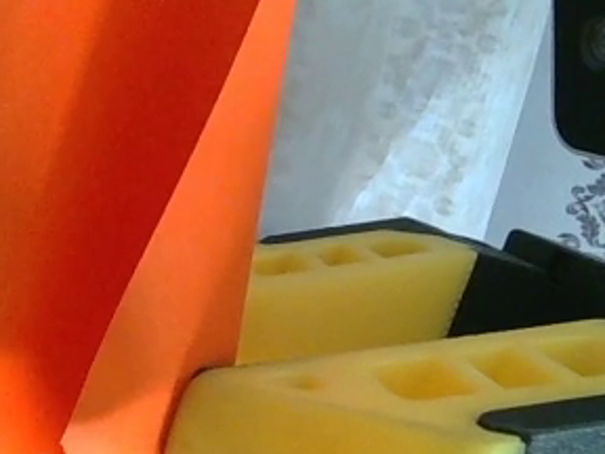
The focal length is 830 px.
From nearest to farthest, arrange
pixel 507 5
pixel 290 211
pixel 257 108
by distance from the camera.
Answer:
pixel 257 108
pixel 290 211
pixel 507 5

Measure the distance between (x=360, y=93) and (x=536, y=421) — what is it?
12.3 centimetres

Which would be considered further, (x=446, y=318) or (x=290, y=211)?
(x=290, y=211)

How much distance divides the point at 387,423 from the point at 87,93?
50 millimetres

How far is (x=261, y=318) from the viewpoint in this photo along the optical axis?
5.34 inches

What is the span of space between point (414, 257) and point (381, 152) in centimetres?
9.3

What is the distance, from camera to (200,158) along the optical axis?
3.80 inches

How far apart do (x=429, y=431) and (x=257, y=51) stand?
0.05m

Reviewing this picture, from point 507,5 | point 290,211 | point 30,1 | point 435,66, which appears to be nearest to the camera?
point 30,1

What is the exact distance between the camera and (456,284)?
156mm

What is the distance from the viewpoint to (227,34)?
100 millimetres

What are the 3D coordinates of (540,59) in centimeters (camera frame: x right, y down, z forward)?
(13.9, -10.0, 52.3)

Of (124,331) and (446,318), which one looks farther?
(446,318)

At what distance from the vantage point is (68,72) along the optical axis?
91 mm

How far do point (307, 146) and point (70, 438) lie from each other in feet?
0.34

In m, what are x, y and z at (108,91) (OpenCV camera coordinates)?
(-0.023, -0.016, 0.096)

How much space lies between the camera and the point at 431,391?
0.356 feet

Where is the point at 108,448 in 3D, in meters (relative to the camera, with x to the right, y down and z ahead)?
(-0.024, 0.027, 0.099)

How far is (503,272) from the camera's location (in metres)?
0.16

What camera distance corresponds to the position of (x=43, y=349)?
0.323 ft

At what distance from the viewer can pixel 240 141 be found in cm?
10.2

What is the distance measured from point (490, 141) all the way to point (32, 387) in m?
0.37

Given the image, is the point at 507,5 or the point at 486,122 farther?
the point at 486,122
